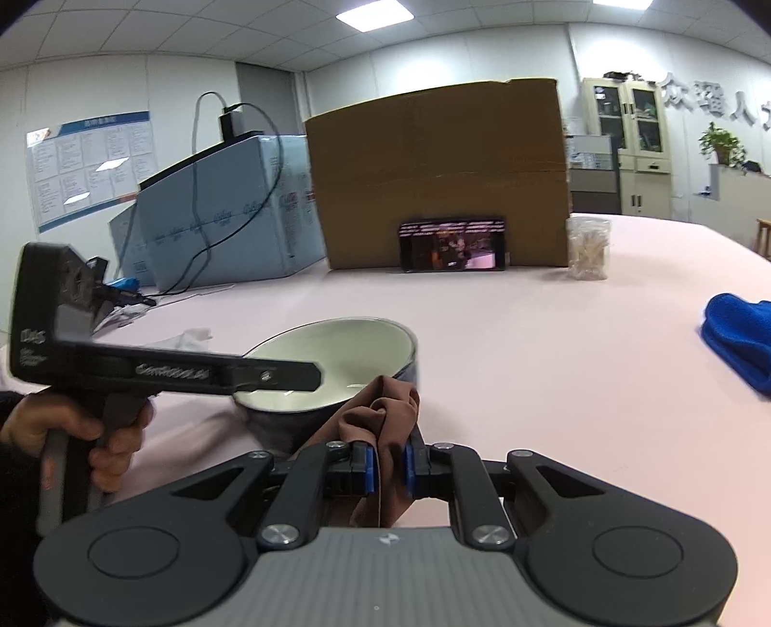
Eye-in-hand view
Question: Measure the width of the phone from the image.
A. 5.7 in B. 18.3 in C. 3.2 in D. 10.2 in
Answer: C

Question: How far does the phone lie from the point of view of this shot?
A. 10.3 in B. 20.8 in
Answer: B

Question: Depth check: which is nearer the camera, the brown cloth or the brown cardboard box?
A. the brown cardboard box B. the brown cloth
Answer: B

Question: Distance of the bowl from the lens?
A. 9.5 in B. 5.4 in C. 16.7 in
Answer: A

